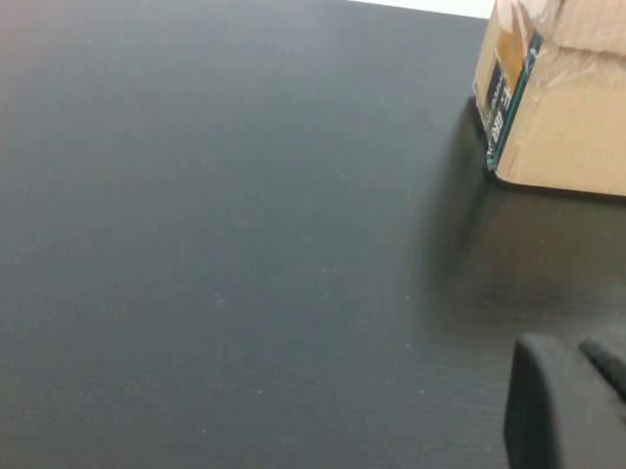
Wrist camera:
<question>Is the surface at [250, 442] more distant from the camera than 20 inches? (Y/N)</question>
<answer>N</answer>
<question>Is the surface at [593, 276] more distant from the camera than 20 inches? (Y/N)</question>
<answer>N</answer>
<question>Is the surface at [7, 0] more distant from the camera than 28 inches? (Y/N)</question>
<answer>N</answer>
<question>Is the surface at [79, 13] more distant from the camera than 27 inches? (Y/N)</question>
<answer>N</answer>
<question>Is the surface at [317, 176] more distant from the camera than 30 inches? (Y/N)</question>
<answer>N</answer>
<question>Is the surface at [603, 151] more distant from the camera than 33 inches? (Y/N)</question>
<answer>N</answer>
